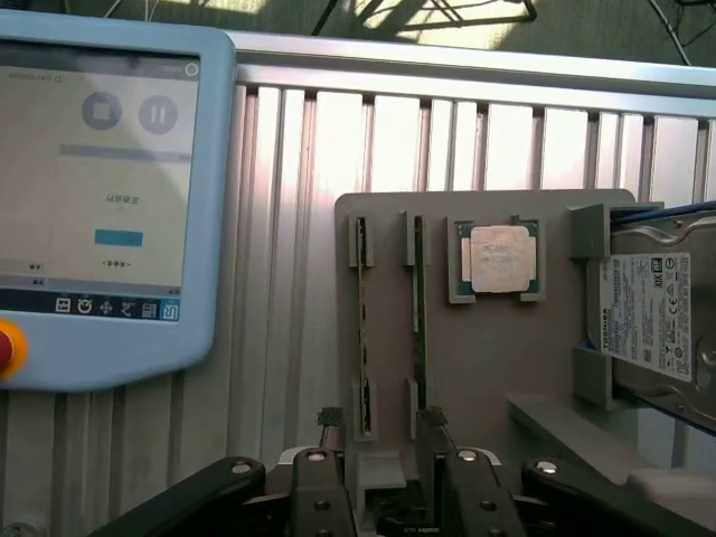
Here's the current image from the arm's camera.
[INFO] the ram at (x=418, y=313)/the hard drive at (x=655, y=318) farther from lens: ram
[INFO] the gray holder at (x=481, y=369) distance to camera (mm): 300
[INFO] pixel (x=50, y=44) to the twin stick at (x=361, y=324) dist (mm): 259
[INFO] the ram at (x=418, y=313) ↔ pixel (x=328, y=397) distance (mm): 86
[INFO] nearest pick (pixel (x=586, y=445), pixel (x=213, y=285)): pixel (x=586, y=445)
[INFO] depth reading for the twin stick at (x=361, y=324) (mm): 283
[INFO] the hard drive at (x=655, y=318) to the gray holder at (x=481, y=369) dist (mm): 109
